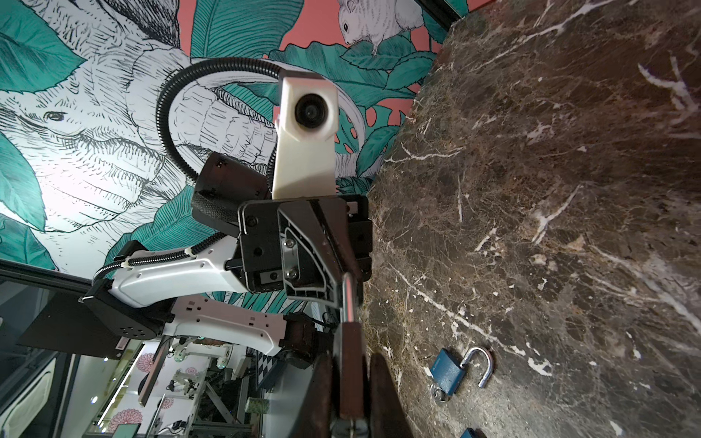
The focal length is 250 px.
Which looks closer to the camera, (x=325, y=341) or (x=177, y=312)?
(x=177, y=312)

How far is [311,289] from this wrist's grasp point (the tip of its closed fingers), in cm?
5.9

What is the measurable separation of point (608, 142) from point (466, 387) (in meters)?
0.29

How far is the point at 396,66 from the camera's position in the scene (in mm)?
665

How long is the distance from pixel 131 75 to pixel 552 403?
0.86 m

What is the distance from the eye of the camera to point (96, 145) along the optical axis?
564mm

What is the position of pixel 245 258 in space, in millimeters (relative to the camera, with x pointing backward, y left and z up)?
(-177, 74, -21)

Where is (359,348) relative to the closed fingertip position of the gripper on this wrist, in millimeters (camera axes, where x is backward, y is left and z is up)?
(9, -5, 11)

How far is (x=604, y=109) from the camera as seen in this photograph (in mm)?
262

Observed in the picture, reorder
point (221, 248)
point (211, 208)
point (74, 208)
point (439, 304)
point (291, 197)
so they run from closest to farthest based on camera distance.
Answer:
point (291, 197) → point (211, 208) → point (221, 248) → point (439, 304) → point (74, 208)

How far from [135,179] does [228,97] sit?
11.75 inches

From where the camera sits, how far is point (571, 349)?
22.1cm

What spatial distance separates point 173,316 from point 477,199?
0.50m

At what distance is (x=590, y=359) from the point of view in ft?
0.69

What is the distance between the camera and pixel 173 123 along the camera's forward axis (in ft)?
1.93

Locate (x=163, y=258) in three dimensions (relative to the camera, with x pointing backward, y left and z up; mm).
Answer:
(-325, 245, -39)

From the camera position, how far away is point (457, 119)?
470 millimetres

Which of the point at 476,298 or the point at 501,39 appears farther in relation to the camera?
the point at 501,39

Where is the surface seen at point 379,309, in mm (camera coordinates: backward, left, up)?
(-487, -62, -153)

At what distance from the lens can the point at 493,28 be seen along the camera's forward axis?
46.9 cm

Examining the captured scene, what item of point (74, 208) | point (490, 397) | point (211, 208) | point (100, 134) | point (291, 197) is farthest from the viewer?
point (74, 208)

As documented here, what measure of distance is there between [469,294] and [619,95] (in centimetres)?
25.4

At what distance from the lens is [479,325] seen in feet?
0.99

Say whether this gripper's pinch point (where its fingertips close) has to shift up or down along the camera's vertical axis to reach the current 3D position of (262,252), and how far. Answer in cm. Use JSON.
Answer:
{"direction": "up", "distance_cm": 3.3}

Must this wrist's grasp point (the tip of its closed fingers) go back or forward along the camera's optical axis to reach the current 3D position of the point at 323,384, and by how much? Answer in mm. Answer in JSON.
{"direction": "back", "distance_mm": 21}

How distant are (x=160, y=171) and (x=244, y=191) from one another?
54.2 centimetres

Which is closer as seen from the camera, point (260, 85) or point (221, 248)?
point (221, 248)
